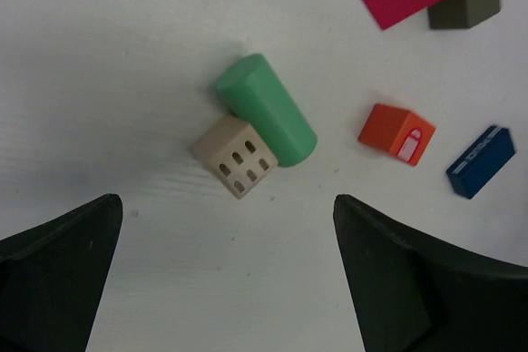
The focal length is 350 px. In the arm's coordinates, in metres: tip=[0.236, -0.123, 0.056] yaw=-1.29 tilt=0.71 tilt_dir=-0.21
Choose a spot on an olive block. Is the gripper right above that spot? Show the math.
Olive block: at (472, 3)
Where the gripper would land: (189, 181)
Offset right in the picture ~ 0.167 m
Offset up in the picture ~ 0.103 m
Picture right, in the arm's axes = (cos(yaw), sin(yaw)) = (cos(-1.29), sin(-1.29)) = (0.277, -0.961)
Picture up, in the arm's axes = (-sin(yaw), cos(yaw)) = (0.961, 0.277)
Move = offset right * picture right + offset up * picture up = 0.167 * (0.277, -0.961) + 0.103 * (0.961, 0.277) = (0.145, -0.132) m
New position = tip + move = (0.236, -0.123) + (0.145, -0.132) = (0.381, -0.255) m
Distance to move = sqrt(0.145**2 + (-0.132)**2) = 0.196 m
Lined up (within 0.02 m)? 0.196 >= 0.02, so no
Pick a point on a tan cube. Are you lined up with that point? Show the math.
Tan cube: at (232, 150)
Where the gripper would land: (189, 181)
Offset right in the picture ~ 0.015 m
Offset up in the picture ~ 0.023 m
Picture right, in the arm's axes = (cos(yaw), sin(yaw)) = (cos(-1.29), sin(-1.29)) = (0.277, -0.961)
Picture up, in the arm's axes = (-sin(yaw), cos(yaw)) = (0.961, 0.277)
Move = offset right * picture right + offset up * picture up = 0.015 * (0.277, -0.961) + 0.023 * (0.961, 0.277) = (0.026, -0.008) m
New position = tip + move = (0.236, -0.123) + (0.026, -0.008) = (0.262, -0.131) m
Distance to move = sqrt(0.026**2 + (-0.008)**2) = 0.027 m
Lined up (within 0.02 m)? 0.027 >= 0.02, so no
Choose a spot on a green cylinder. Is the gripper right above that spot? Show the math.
Green cylinder: at (250, 88)
Where the gripper would land: (189, 181)
Offset right in the picture ~ 0.024 m
Offset up in the picture ~ 0.052 m
Picture right, in the arm's axes = (cos(yaw), sin(yaw)) = (cos(-1.29), sin(-1.29)) = (0.277, -0.961)
Picture up, in the arm's axes = (-sin(yaw), cos(yaw)) = (0.961, 0.277)
Move = offset right * picture right + offset up * picture up = 0.024 * (0.277, -0.961) + 0.052 * (0.961, 0.277) = (0.057, -0.009) m
New position = tip + move = (0.236, -0.123) + (0.057, -0.009) = (0.293, -0.132) m
Distance to move = sqrt(0.057**2 + (-0.009)**2) = 0.058 m
Lined up (within 0.02 m)? 0.058 >= 0.02, so no
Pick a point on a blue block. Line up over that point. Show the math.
Blue block: at (493, 150)
Where the gripper would land: (189, 181)
Offset right in the picture ~ 0.248 m
Offset up in the picture ~ 0.002 m
Picture right, in the arm's axes = (cos(yaw), sin(yaw)) = (cos(-1.29), sin(-1.29)) = (0.277, -0.961)
Picture up, in the arm's axes = (-sin(yaw), cos(yaw)) = (0.961, 0.277)
Move = offset right * picture right + offset up * picture up = 0.248 * (0.277, -0.961) + 0.002 * (0.961, 0.277) = (0.071, -0.238) m
New position = tip + move = (0.236, -0.123) + (0.071, -0.238) = (0.307, -0.361) m
Distance to move = sqrt(0.071**2 + (-0.238)**2) = 0.248 m
Lined up before moving (within 0.02 m)? 0.248 >= 0.02, so no
